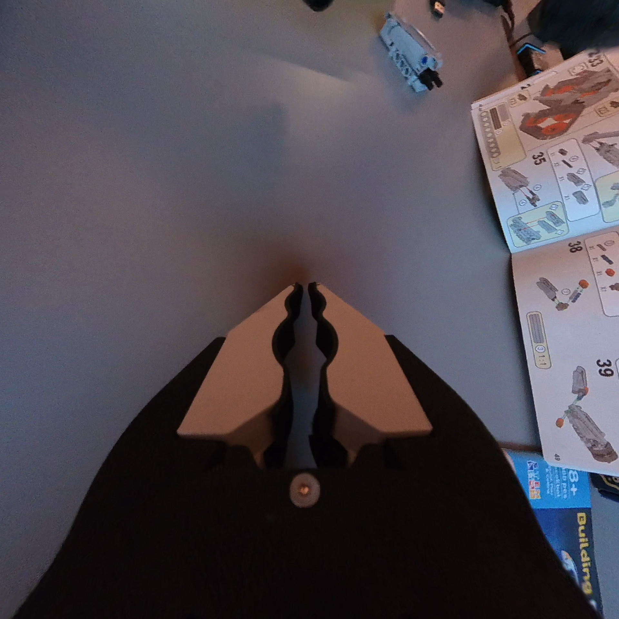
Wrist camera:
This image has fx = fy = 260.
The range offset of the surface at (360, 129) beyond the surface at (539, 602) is 171mm.
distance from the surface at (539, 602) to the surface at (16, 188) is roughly 202mm
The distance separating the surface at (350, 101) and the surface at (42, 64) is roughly 192mm.
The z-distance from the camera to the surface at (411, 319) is 186mm.
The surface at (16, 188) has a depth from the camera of 113mm.
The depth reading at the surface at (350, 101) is 212mm.
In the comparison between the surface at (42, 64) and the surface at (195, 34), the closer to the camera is the surface at (42, 64).
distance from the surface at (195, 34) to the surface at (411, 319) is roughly 235mm
